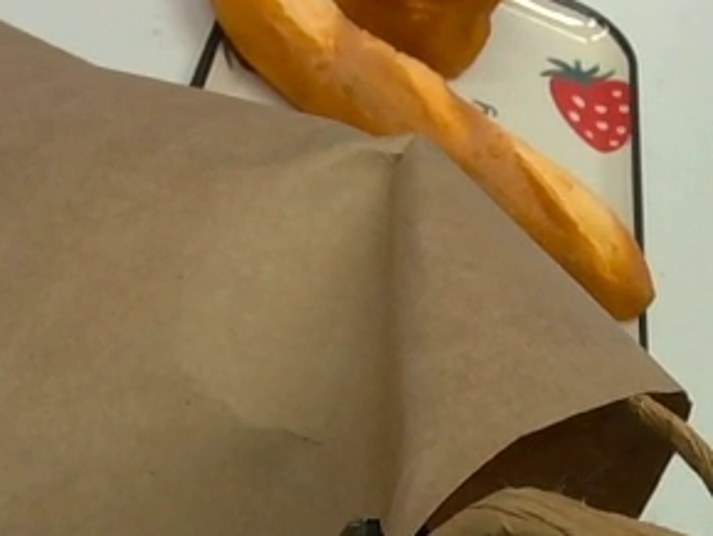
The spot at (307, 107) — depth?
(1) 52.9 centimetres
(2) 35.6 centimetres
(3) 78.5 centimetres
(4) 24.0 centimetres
(1)
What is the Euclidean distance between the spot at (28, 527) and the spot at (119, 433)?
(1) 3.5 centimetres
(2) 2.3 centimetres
(1)
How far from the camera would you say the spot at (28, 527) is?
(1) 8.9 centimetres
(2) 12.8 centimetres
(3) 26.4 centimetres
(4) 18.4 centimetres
(3)
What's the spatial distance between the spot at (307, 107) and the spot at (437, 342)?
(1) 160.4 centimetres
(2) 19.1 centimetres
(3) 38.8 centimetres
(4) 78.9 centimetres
(3)
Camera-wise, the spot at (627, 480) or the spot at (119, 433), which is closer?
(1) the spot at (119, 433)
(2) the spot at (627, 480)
(2)
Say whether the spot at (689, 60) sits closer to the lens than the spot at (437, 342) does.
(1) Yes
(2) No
(2)
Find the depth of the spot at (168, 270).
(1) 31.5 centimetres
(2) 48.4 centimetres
(1)
